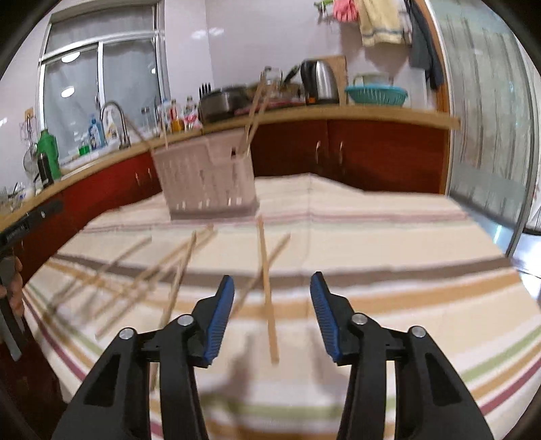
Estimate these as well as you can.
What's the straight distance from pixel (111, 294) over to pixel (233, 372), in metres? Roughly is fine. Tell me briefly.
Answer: 0.21 metres
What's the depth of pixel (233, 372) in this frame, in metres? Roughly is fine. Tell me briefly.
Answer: 0.13 metres or so.
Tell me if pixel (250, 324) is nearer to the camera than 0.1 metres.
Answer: no
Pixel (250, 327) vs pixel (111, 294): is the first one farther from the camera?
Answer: no
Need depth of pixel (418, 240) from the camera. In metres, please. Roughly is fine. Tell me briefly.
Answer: I'd estimate 0.23 metres.
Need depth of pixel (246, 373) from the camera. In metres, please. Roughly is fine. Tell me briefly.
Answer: I'd estimate 0.13 metres.
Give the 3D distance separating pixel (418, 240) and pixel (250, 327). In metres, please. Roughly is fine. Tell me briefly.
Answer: Close to 0.24 metres.
